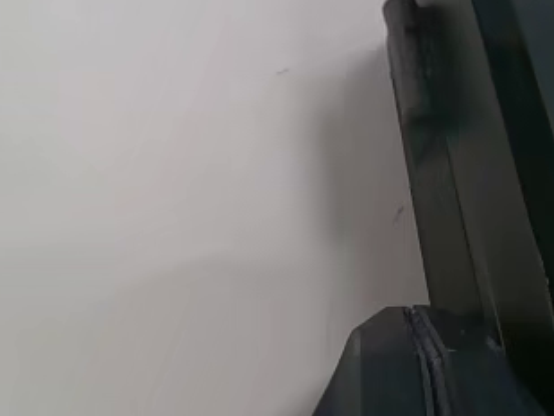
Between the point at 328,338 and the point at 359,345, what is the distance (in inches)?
1.01

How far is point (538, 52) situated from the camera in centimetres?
10.5

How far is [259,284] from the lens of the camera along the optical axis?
0.11 metres

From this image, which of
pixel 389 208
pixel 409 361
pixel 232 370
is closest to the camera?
pixel 409 361

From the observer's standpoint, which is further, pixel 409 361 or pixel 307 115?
pixel 307 115

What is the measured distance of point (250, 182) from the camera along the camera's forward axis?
11.6cm

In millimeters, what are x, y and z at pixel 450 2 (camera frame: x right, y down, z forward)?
(28, -33, 114)

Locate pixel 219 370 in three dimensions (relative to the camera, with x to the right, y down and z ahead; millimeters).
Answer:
(-8, 22, 96)

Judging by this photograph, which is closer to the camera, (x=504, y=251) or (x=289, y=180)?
(x=504, y=251)

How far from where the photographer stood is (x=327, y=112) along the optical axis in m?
0.13

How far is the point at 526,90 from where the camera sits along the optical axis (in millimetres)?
99

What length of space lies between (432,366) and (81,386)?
0.149ft

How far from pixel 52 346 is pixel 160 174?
3.2cm

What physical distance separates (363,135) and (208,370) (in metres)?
0.05

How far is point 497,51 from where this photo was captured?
10.3cm

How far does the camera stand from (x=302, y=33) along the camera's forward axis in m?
0.14

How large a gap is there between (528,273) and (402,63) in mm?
47

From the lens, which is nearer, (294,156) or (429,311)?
(429,311)

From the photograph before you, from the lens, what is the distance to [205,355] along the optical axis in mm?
97

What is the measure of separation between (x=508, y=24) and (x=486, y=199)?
0.03m

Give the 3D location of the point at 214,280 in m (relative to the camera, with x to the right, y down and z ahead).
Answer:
(-0.009, 0.011, 0.104)

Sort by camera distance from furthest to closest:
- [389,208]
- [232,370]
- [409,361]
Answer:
[389,208], [232,370], [409,361]

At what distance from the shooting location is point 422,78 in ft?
0.38
